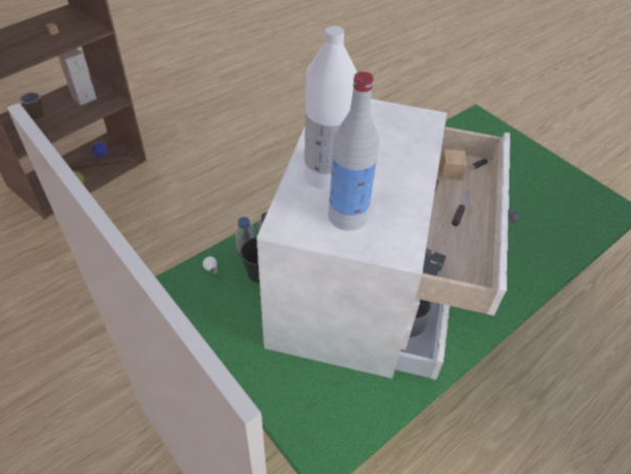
Tell me if the block at (453, 164) is beyond 0.6 metres from the camera. yes
Tell me if the bottle at (354, 160) is beyond 2 metres from the camera. no
Tell me if the spot at (433, 359) is beyond 2 metres from the camera. no
Tell me if the spot at (436, 322) is beyond 0.57 metres from the camera. yes
Tell me if the spot at (428, 172) is beyond 0.6 metres from the camera. yes
Tell me if the spot at (22, 265) is beyond 1 metre from the camera. yes
